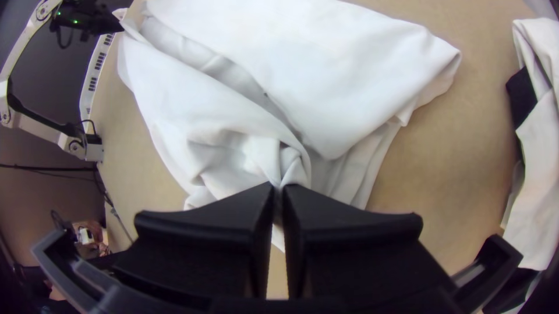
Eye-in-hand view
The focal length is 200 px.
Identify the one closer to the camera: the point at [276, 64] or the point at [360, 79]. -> That's the point at [360, 79].
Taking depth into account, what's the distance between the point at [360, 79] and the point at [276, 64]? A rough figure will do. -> roughly 0.07 metres
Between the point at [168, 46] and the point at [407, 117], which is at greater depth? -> The point at [168, 46], I'd say.
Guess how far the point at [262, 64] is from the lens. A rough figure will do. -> I'd estimate 0.17 metres.
